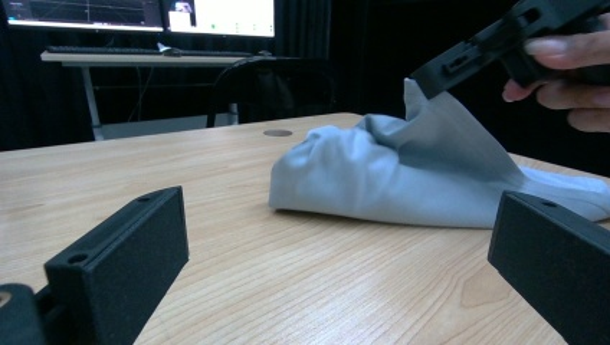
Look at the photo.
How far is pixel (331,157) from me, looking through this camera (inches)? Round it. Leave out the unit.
10
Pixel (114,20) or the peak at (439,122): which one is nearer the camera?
peak at (439,122)
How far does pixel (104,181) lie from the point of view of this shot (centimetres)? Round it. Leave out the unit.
32
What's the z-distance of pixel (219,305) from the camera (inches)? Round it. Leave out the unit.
7
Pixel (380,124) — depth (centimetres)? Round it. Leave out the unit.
30
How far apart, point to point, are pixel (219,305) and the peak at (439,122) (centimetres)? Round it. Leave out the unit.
21
